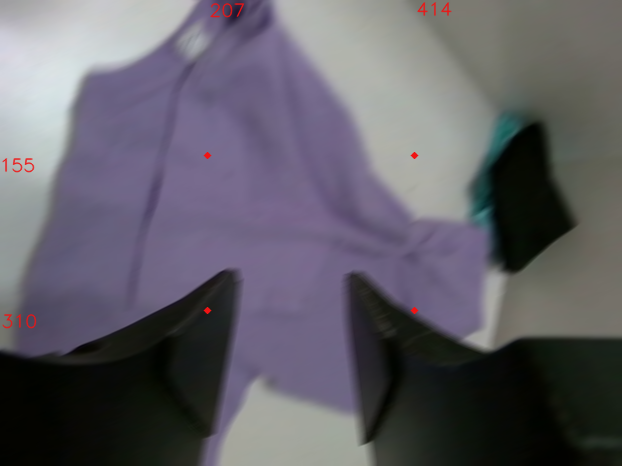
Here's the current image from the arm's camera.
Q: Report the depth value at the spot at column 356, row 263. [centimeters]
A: 46.5
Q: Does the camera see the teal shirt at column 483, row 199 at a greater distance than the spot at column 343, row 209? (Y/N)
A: Y.
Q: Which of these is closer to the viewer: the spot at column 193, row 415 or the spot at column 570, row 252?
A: spot at column 193, row 415
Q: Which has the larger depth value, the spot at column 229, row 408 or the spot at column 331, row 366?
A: spot at column 331, row 366
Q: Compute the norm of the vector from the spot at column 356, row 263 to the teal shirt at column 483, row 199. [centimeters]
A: 31.7
